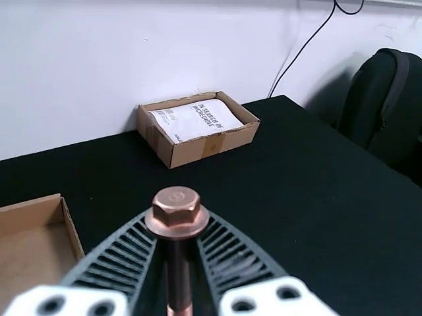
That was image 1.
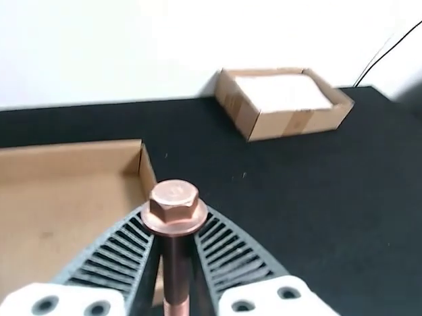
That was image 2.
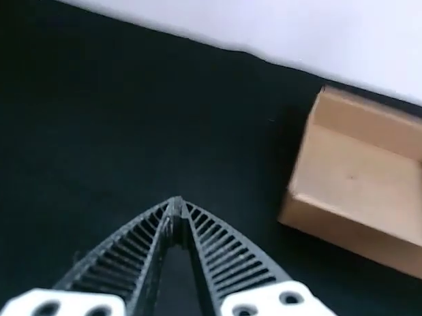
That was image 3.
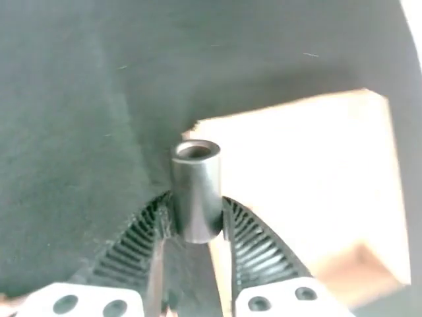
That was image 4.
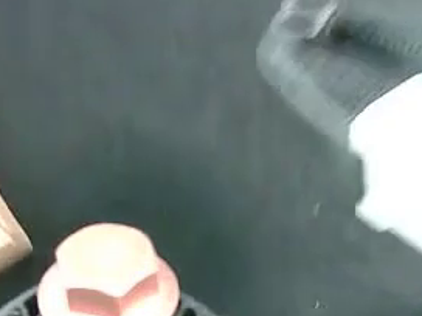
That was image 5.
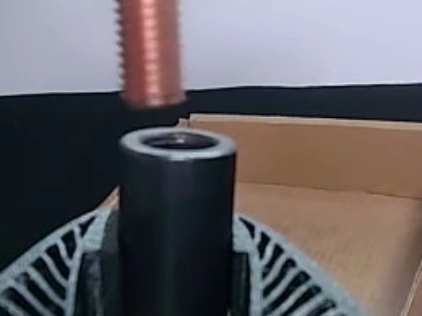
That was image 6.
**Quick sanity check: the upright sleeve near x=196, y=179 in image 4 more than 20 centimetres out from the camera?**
no

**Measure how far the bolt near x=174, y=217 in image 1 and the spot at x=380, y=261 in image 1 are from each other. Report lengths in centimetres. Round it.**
approximately 44 centimetres

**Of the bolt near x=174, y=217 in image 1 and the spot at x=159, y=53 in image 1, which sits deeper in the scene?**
the spot at x=159, y=53 in image 1

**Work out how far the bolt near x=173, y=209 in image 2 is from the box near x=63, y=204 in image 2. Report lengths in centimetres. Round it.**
approximately 26 centimetres

